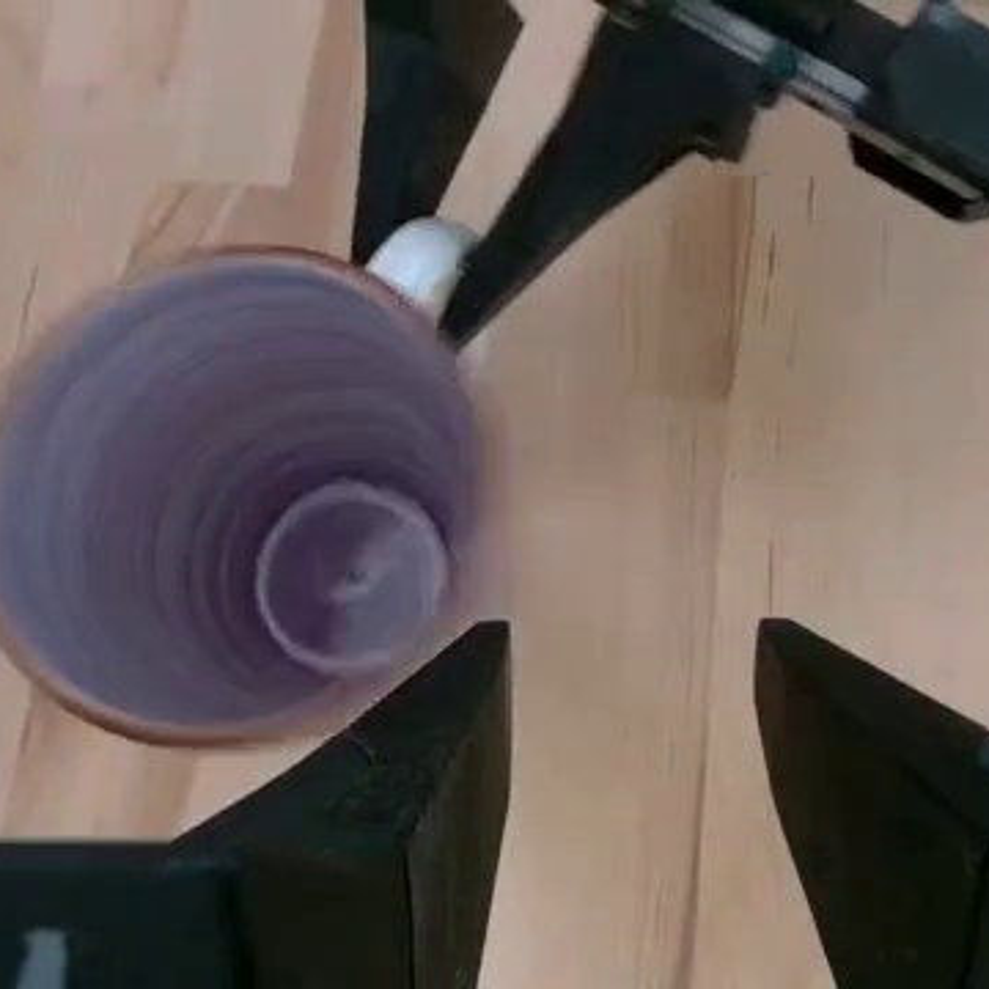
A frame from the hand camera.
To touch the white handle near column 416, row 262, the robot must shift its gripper 39 mm left, 38 mm up and 85 mm forward.
